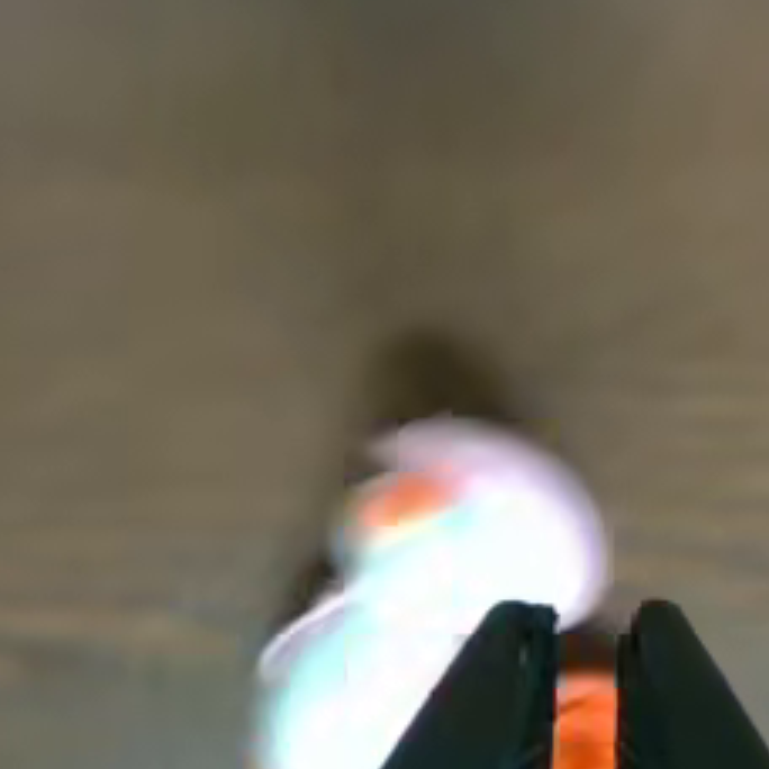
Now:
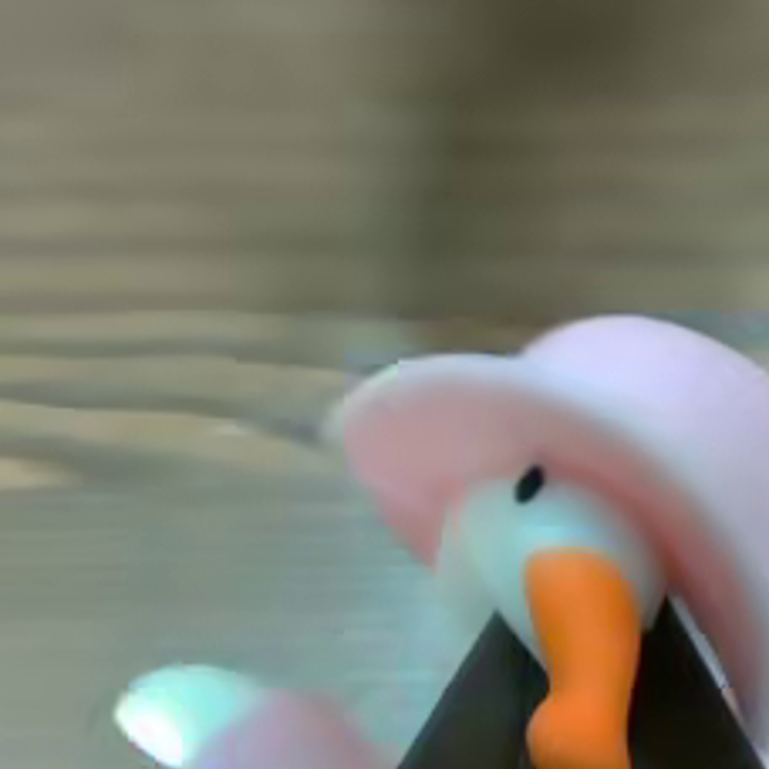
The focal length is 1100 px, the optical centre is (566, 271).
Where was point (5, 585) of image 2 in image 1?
out of view
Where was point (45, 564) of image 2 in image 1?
out of view
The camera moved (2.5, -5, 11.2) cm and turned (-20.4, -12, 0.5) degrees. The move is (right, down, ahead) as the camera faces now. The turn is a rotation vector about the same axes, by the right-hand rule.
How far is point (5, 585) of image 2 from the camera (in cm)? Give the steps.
In image 1: out of view, so can't triangulate
Depth ≈ 23.7 cm
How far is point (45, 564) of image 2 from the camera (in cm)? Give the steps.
In image 1: out of view, so can't triangulate
Depth ≈ 23.6 cm
